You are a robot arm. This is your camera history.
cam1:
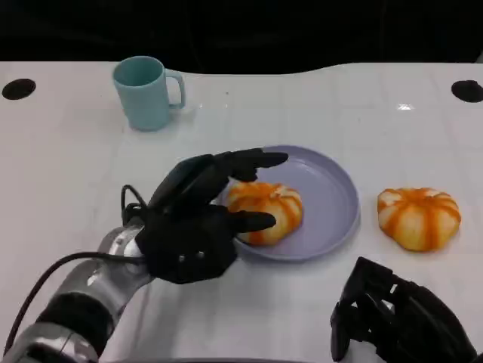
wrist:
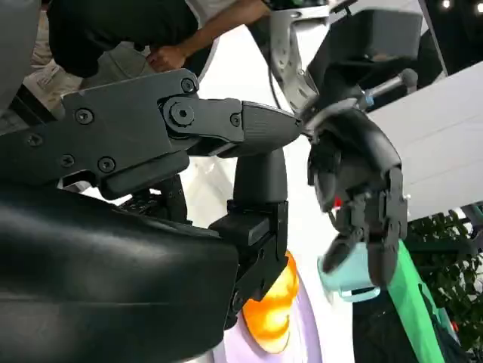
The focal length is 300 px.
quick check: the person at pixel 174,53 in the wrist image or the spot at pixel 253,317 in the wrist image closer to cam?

spot at pixel 253,317 in the wrist image

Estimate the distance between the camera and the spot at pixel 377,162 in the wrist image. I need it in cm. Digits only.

23

